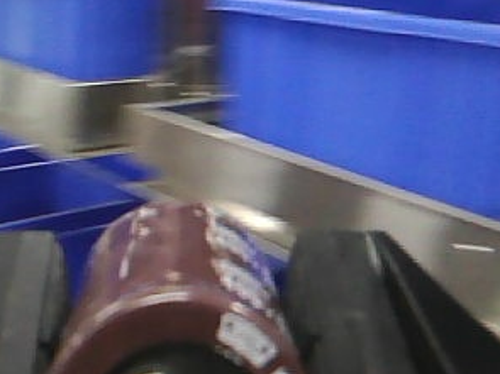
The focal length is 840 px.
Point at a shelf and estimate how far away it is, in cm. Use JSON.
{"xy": [344, 193], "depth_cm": 77.2}
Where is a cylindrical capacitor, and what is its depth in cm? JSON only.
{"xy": [178, 354], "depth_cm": 9.8}
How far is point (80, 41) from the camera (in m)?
1.07
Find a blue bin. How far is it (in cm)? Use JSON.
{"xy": [446, 83], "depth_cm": 70.2}
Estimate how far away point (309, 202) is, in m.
0.81
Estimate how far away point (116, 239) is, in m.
0.12
